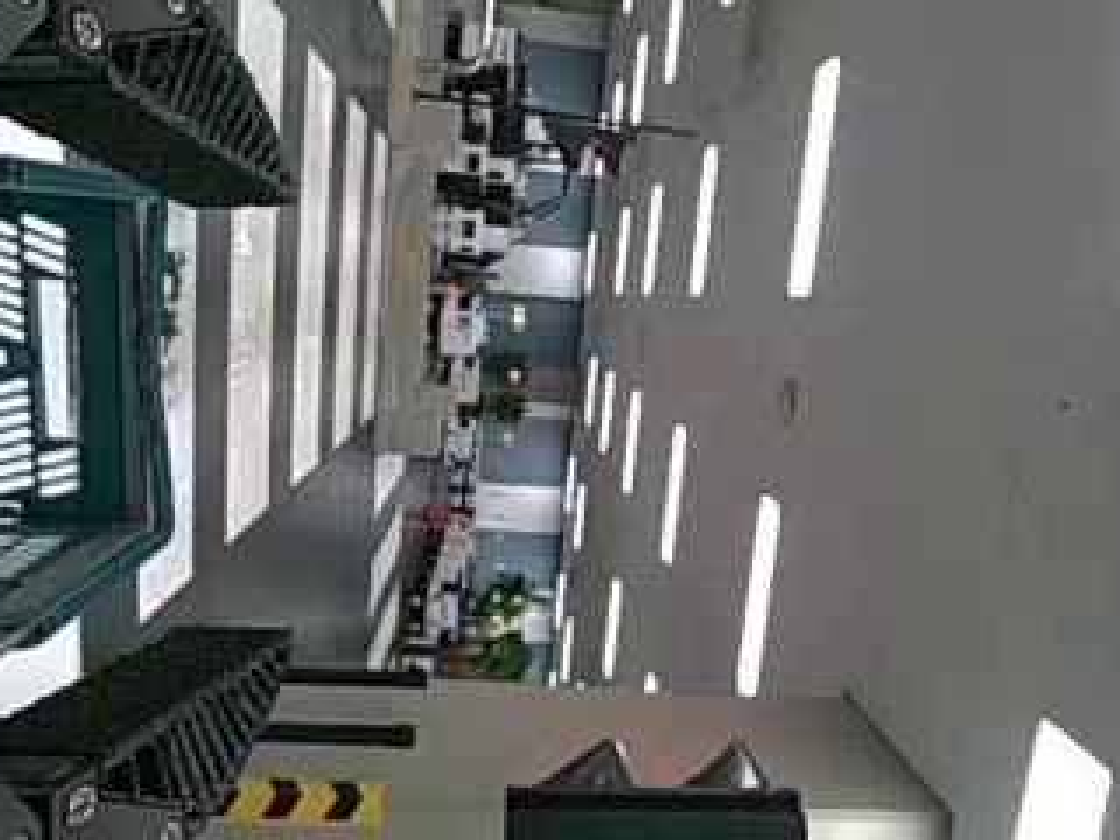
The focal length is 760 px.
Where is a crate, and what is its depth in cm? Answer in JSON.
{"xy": [19, 568], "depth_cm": 37.1}
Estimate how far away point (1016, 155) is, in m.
2.481
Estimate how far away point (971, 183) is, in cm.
273.2
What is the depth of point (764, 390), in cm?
472.2
